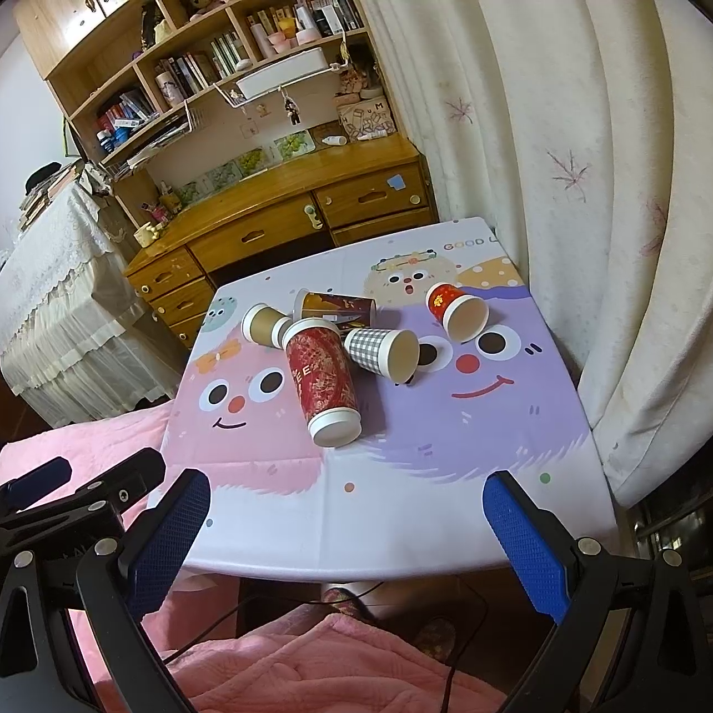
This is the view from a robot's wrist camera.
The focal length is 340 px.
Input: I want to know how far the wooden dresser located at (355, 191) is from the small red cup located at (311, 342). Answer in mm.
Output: Approximately 864 mm
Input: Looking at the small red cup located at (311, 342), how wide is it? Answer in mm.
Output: Approximately 76 mm
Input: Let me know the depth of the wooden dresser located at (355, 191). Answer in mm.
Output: Approximately 1087 mm
